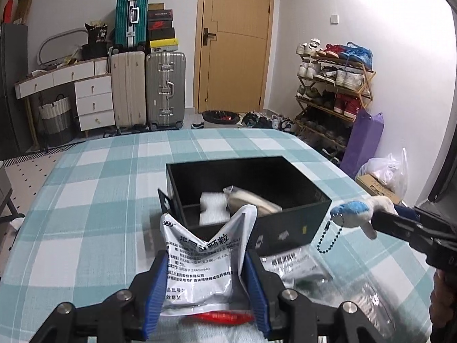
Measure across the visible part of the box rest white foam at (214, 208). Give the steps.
Actual size ≈ 3.7 cm
Edge pixels: (200, 208), (227, 208)
Apparent size = 227 - 200 = 27 px
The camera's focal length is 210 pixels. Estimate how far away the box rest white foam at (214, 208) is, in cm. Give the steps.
Depth = focal length · actual size / apparent size = 210 · 3.7 / 27 = 28.8 cm
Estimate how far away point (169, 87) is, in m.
1.61
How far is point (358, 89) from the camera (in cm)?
100.0
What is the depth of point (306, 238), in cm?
24.5
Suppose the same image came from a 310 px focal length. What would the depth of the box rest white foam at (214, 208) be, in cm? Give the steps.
Depth = focal length · actual size / apparent size = 310 · 3.7 / 27 = 42.5 cm
